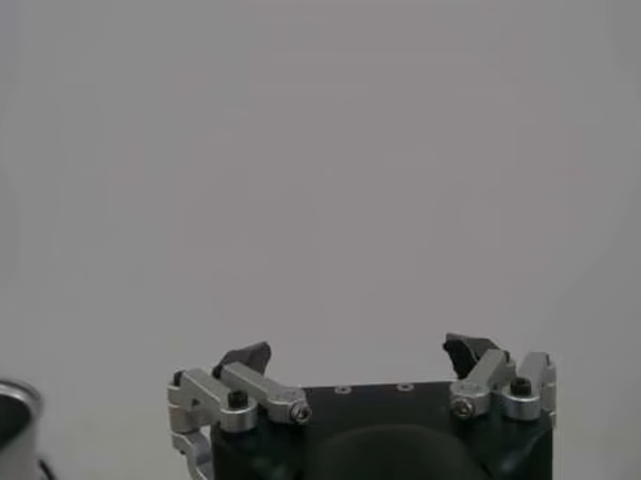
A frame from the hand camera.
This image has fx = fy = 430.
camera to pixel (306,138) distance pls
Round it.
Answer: 49 cm
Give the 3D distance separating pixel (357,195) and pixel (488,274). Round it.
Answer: 16 cm
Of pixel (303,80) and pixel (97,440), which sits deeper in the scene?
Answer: Pixel (97,440)
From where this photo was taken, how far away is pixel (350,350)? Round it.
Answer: 49 cm
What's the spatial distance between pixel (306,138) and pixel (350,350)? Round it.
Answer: 24 cm
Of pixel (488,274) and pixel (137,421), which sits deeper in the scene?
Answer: Pixel (137,421)
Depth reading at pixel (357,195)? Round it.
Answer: 48 cm
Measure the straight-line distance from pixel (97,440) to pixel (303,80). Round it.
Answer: 53 cm
